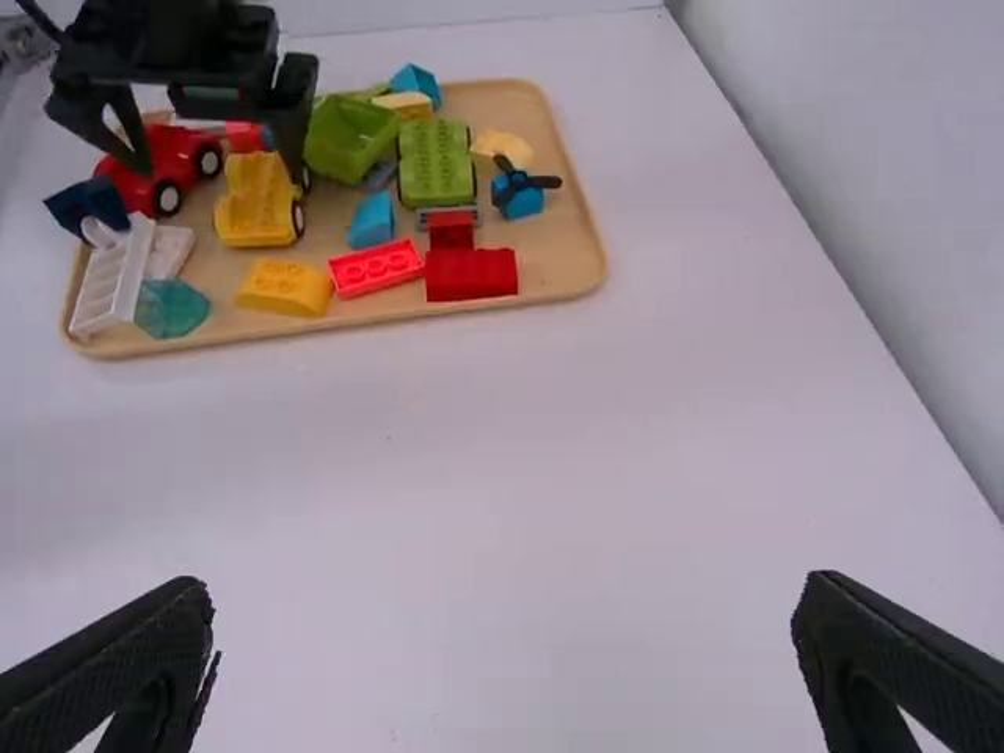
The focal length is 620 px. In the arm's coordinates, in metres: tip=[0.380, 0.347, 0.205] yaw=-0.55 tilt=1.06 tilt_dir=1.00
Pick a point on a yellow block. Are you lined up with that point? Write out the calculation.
Yellow block: at (291, 289)
Spot straight below the gripper: (493, 743)
Error right in the image: about -0.140 m
Error up in the image: about 0.263 m
Image right, in the arm's axes = (cos(yaw), sin(yaw)) = (cos(-0.55), sin(-0.55)) = (0.853, -0.523)
Image up, in the arm's axes = (-sin(yaw), cos(yaw)) = (0.523, 0.853)
Move = error right * image right + error up * image up = -0.140 * (0.853, -0.523) + 0.263 * (0.523, 0.853) = (0.018, 0.298) m
Goal = tip + move = (0.380, 0.347) + (0.018, 0.298) = (0.398, 0.645) m
Length of the move = sqrt(0.018^2 + 0.298^2) = 0.299 m
Lined up (within 0.02 m)? 0.299 >= 0.02, so no
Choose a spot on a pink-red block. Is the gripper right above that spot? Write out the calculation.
Pink-red block: at (378, 267)
Spot straight below the gripper: (493, 743)
Error right in the image: about -0.086 m
Error up in the image: about 0.296 m
Image right, in the arm's axes = (cos(yaw), sin(yaw)) = (cos(-0.55), sin(-0.55)) = (0.853, -0.523)
Image up, in the arm's axes = (-sin(yaw), cos(yaw)) = (0.523, 0.853)
Move = error right * image right + error up * image up = -0.086 * (0.853, -0.523) + 0.296 * (0.523, 0.853) = (0.081, 0.297) m
Goal = tip + move = (0.380, 0.347) + (0.081, 0.297) = (0.461, 0.644) m
Length of the move = sqrt(0.081^2 + 0.297^2) = 0.308 m
Lined up (within 0.02 m)? 0.308 >= 0.02, so no
